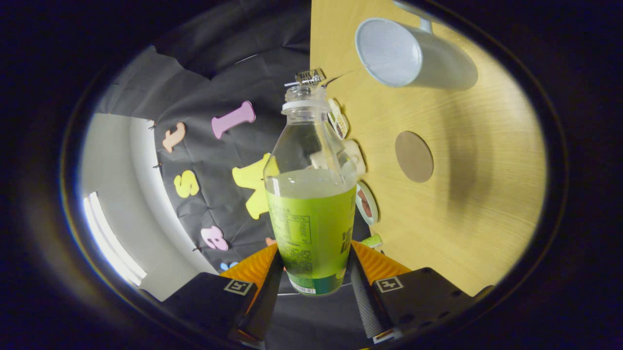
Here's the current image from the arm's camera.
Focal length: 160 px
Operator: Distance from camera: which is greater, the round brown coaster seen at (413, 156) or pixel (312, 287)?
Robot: round brown coaster seen at (413, 156)
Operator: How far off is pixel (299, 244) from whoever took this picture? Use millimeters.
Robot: 94
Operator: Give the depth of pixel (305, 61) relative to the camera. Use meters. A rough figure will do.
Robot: 0.63
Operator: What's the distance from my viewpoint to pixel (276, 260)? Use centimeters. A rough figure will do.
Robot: 11
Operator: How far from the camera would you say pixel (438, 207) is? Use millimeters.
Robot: 229
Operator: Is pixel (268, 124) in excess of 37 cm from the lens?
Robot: Yes
